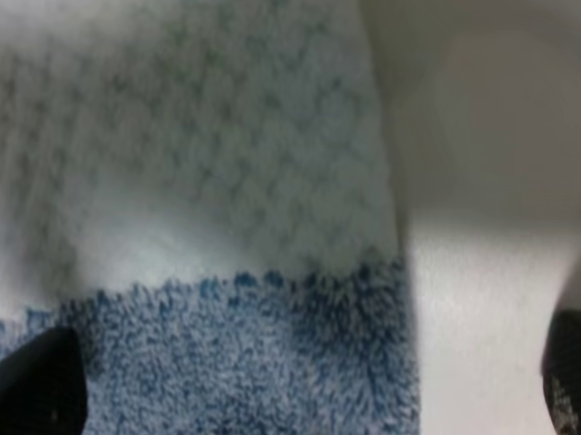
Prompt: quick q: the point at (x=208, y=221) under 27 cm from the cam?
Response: Yes

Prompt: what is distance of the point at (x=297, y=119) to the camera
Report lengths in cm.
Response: 10.2

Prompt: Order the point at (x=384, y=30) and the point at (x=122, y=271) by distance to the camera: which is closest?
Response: point at (x=384, y=30)

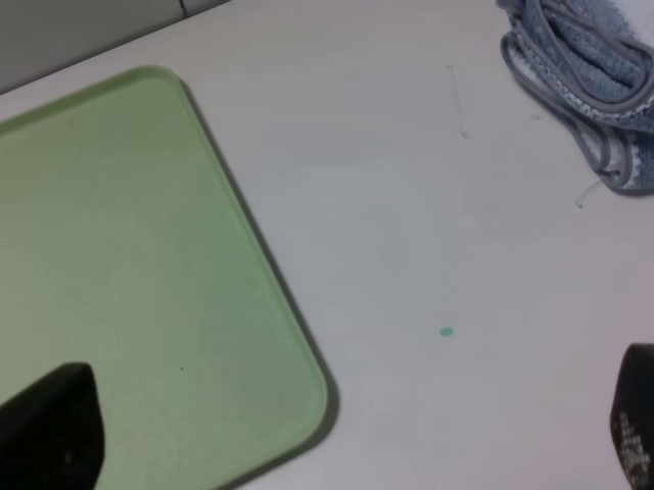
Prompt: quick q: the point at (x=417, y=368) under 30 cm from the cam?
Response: No

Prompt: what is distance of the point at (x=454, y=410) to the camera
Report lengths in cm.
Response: 39.9

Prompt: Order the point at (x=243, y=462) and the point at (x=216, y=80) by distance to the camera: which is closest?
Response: point at (x=243, y=462)

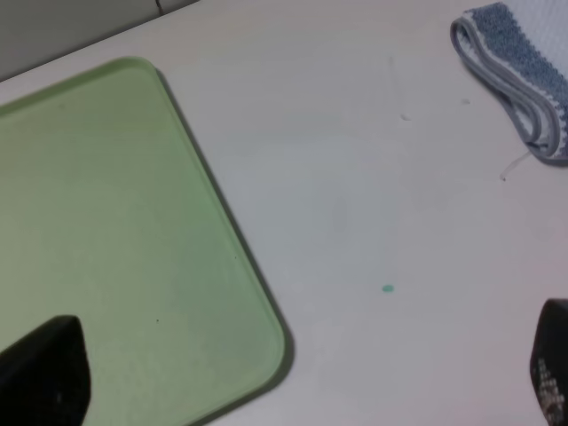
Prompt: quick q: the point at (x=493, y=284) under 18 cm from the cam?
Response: No

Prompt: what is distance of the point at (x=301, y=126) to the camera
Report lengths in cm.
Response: 51.0

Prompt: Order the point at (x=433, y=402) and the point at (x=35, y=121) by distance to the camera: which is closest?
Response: point at (x=433, y=402)

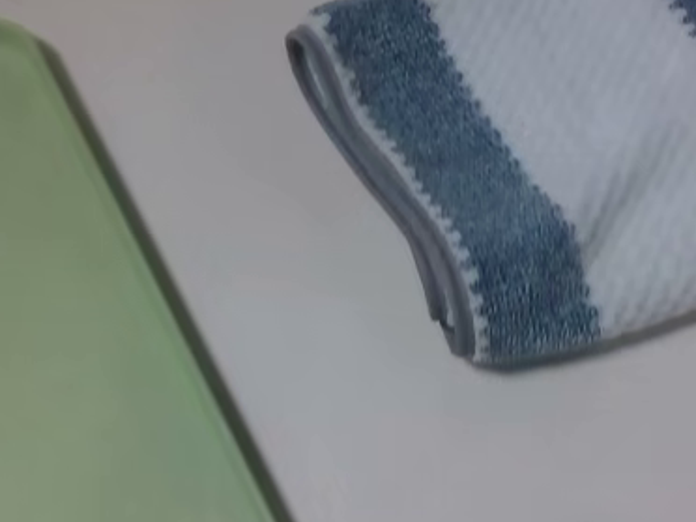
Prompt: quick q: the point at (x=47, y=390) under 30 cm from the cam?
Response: No

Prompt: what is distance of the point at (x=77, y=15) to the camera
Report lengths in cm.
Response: 44.4

